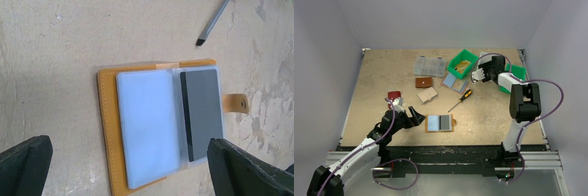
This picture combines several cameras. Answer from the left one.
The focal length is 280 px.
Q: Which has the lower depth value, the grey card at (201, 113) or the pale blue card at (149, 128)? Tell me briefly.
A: The pale blue card is closer.
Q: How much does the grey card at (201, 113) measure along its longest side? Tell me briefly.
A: 8.4 centimeters.
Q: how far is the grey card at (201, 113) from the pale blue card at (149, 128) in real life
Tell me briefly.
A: approx 6.5 centimeters
